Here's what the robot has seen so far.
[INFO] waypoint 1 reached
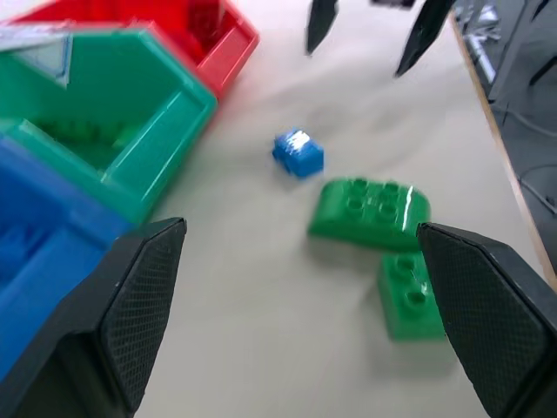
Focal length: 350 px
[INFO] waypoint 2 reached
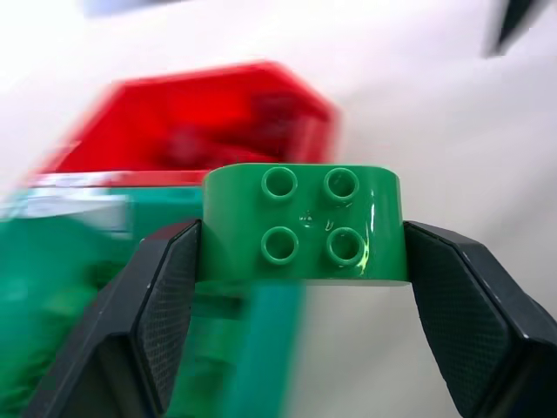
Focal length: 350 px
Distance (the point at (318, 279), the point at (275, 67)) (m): 0.193
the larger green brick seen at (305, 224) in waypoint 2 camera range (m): 0.091
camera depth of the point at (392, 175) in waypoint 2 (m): 0.098
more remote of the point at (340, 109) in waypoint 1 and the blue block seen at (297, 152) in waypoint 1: point at (340, 109) in waypoint 1
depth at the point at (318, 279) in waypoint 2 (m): 0.089
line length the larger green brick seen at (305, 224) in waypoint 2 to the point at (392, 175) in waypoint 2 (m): 0.030
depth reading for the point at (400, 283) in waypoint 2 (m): 0.097
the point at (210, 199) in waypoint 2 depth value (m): 0.098
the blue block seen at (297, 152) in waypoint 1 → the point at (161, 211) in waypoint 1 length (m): 0.099
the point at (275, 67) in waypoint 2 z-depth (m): 0.240
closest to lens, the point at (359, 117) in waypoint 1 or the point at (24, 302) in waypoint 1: point at (24, 302) in waypoint 1
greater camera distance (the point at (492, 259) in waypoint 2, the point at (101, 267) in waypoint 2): point at (101, 267) in waypoint 2
